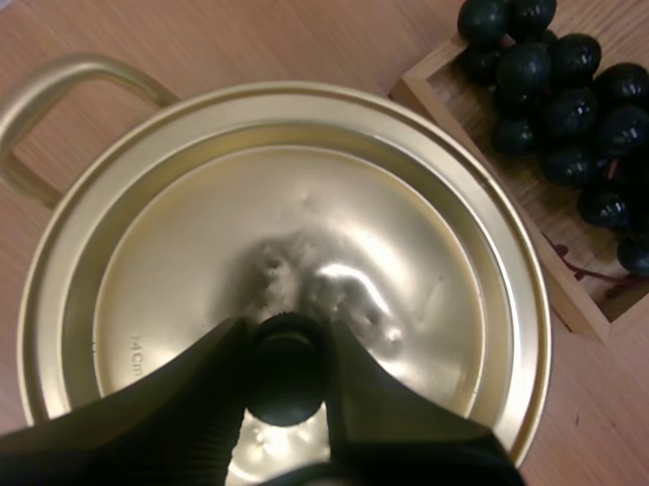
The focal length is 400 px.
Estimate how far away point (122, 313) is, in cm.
12.9
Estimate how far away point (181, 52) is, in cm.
19.4
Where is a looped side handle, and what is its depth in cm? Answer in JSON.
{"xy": [51, 83], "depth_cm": 10.4}
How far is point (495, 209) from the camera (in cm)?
12.9
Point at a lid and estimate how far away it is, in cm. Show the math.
Position in the image: (258, 201)
Edges: (42, 241), (543, 283)
Size in the image = √((543 - 42)² + (283 - 241)²) = 503 px
True size ≈ 16.0 cm
Depth = focal length · true size / size in the image = 400 · 16.0 / 503 = 12.7 cm
